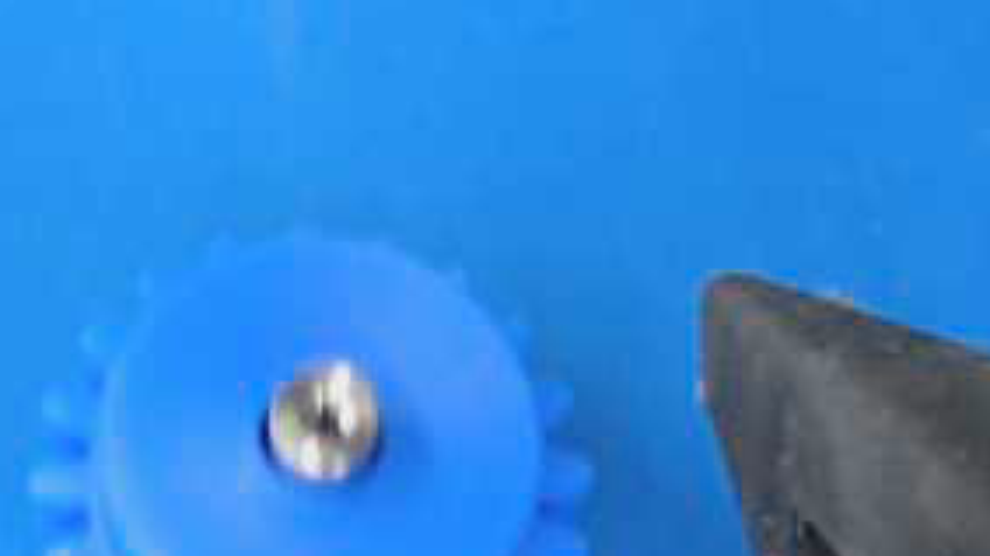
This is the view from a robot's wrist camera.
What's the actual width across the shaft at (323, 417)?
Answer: 1.2 cm.
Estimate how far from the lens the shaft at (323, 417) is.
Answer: 24.2 cm.
